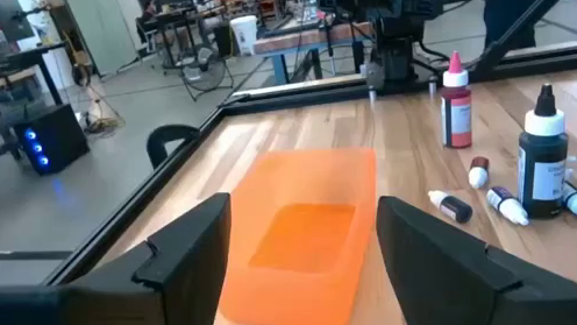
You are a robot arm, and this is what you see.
Query: Suppose the red bottle seen at (456,93) were placed in the black-tipped bottle seen at (542,153)'s spot. Would it appear larger in the camera image than it does now?
Result: yes
Query: If the photo is trimmed a little at a time from the top, which of the black-tipped bottle seen at (542,153) or the red bottle seen at (456,93) gets cut off first?
Result: the red bottle
Query: Is it correct to say that the black-tipped bottle seen at (542,153) sits farther from the camera than the red bottle seen at (456,93)?
Result: no
